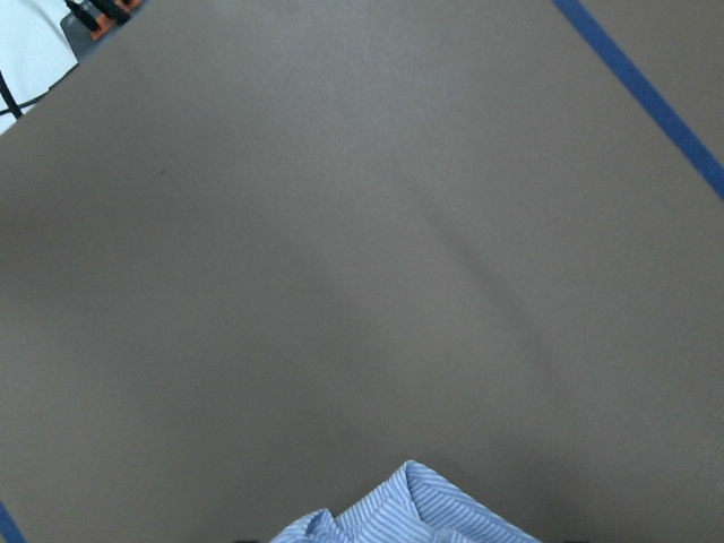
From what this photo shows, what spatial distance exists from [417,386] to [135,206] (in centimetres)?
17.7

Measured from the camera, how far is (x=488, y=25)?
10.41 inches

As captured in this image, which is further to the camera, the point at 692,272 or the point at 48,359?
the point at 48,359

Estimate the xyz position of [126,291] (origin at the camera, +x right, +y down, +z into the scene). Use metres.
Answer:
(-0.127, 0.011, 0.280)

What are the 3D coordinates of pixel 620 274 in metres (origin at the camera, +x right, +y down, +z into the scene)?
(0.123, 0.002, 0.250)

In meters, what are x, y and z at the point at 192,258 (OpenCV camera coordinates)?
(-0.090, -0.006, 0.277)

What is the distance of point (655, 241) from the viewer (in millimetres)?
249

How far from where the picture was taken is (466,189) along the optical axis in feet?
0.857

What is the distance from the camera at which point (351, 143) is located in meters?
0.270

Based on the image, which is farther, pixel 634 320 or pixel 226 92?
pixel 226 92

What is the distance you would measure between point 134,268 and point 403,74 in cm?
17.5

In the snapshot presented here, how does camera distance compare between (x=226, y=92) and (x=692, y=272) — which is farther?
(x=226, y=92)

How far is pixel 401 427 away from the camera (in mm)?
258

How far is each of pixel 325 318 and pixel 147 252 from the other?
10.3cm

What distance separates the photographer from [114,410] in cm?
27.6

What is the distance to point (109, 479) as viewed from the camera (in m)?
0.275

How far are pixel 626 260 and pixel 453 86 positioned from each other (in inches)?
4.74

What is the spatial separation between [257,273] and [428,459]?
0.127m

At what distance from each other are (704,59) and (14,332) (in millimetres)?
382

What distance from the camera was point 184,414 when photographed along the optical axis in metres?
0.272

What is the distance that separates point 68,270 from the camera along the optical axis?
0.932 ft
